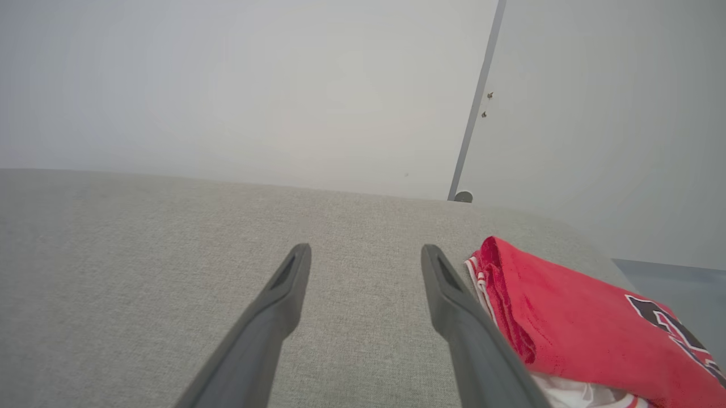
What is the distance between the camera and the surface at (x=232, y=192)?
39.3 cm.

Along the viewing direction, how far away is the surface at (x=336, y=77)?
51.2 cm.

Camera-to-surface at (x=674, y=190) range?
61.4 cm.

